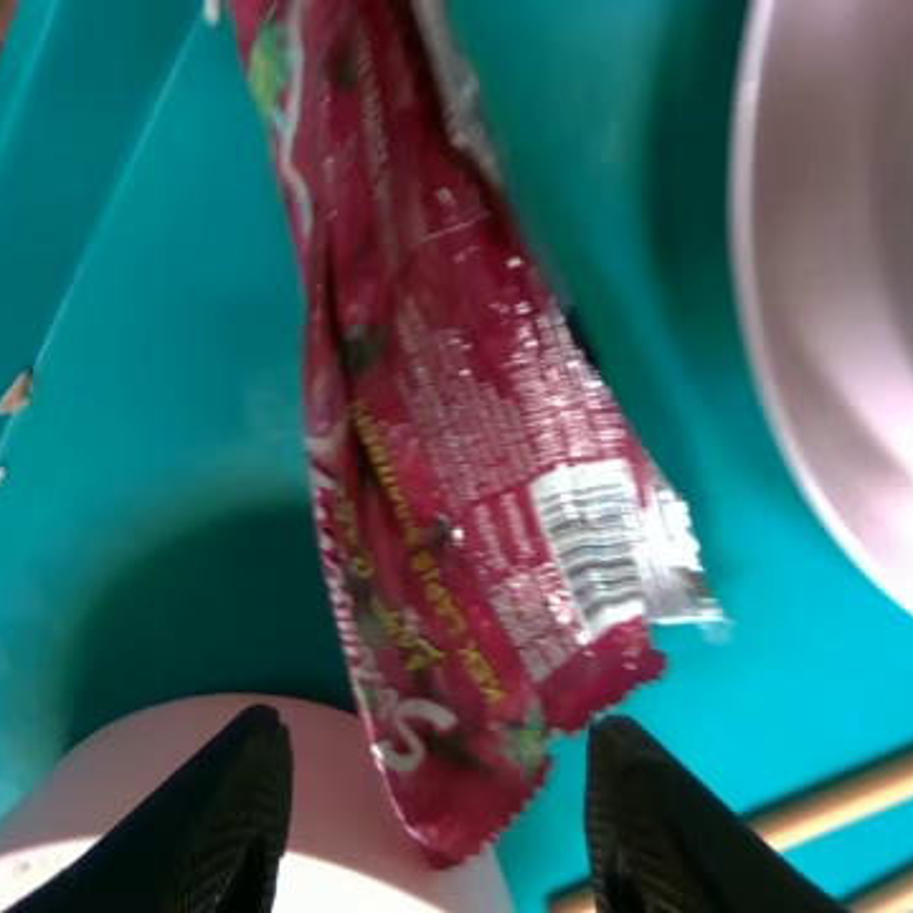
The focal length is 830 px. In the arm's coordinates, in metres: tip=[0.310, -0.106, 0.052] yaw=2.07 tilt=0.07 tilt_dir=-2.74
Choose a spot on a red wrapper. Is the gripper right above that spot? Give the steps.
Red wrapper: at (480, 467)
Going straight down, the gripper lands at: (434, 617)
Gap right in the picture: about 0.007 m
Gap up in the picture: about 0.020 m
Picture right, in the arm's axes = (cos(yaw), sin(yaw)) = (cos(2.07), sin(2.07)) = (-0.479, 0.878)
Picture up, in the arm's axes = (-sin(yaw), cos(yaw)) = (-0.878, -0.479)
Move = gap right * picture right + gap up * picture up = 0.007 * (-0.479, 0.878) + 0.020 * (-0.878, -0.479) = (-0.021, -0.003) m
New position = tip + move = (0.310, -0.106) + (-0.021, -0.003) = (0.289, -0.109) m
Length of the move = sqrt((-0.021)^2 + (-0.003)^2) = 0.021 m
Lined up (within 0.02 m)? 0.021 >= 0.02, so no
